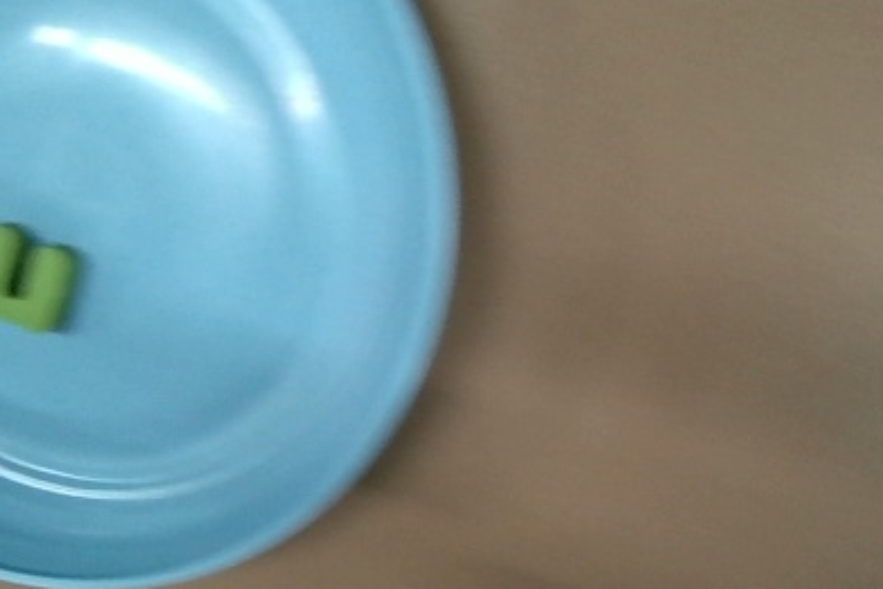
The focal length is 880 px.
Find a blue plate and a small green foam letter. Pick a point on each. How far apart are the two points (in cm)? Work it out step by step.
Blue plate: at (138, 46), depth ≈ 21.6 cm
Small green foam letter: at (21, 276), depth ≈ 23.0 cm
Difference across the image ≈ 6.6 cm
Depth difference = 23.0 − 21.6 = 1.4 cm
Distance = √(difference across the image² + depth difference²) = √(6.6² + 1.4²) = 6.7 cm
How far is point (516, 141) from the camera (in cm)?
21.9
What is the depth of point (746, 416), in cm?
23.1
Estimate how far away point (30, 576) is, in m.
0.23
